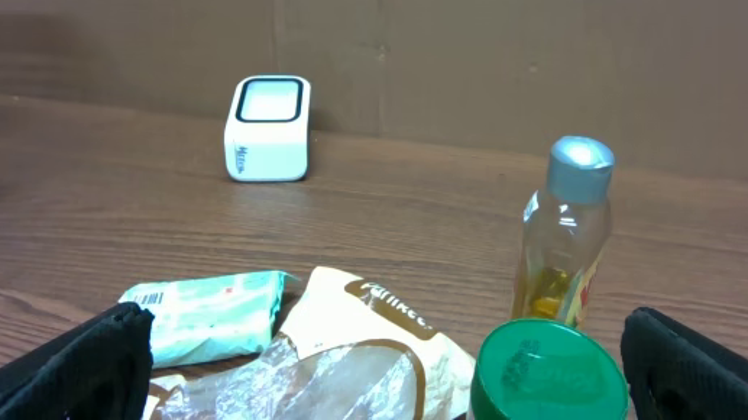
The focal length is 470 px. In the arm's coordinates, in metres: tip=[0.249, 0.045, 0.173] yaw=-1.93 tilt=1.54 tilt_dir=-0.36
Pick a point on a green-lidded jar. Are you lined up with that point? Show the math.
Green-lidded jar: pixel (549, 375)
Spot straight below the gripper: below the image
Offset right in the image ≈ 0.070 m
Offset up in the image ≈ 0.073 m
Image right, in the arm's axes = (cos(yaw), sin(yaw)) = (cos(-1.93), sin(-1.93)) = (-0.352, -0.936)
Image up, in the arm's axes = (-sin(yaw), cos(yaw)) = (0.936, -0.352)
Move = offset right × image right + offset up × image up = 0.070 × (-0.352, -0.936) + 0.073 × (0.936, -0.352) = (0.044, -0.091) m
Target = tip + move = (0.249, 0.045) + (0.044, -0.091) = (0.293, -0.046) m
Distance to move = √(0.044² + (-0.091)²) = 0.101 m
Lined up (within 0.02 m)? 0.101 ≥ 0.02, so no
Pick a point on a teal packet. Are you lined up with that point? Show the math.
Teal packet: pixel (214, 312)
Spot straight below the gripper: below the image
Offset right in the image ≈ -0.117 m
Offset up in the image ≈ 0.164 m
Image right, in the arm's axes = (cos(yaw), sin(yaw)) = (cos(-1.93), sin(-1.93)) = (-0.352, -0.936)
Image up, in the arm's axes = (-sin(yaw), cos(yaw)) = (0.936, -0.352)
Move = offset right × image right + offset up × image up = -0.117 × (-0.352, -0.936) + 0.164 × (0.936, -0.352) = (0.195, 0.052) m
Target = tip + move = (0.249, 0.045) + (0.195, 0.052) = (0.444, 0.097) m
Distance to move = √(0.195² + 0.052²) = 0.202 m
Lined up (within 0.02 m)? 0.202 ≥ 0.02, so no
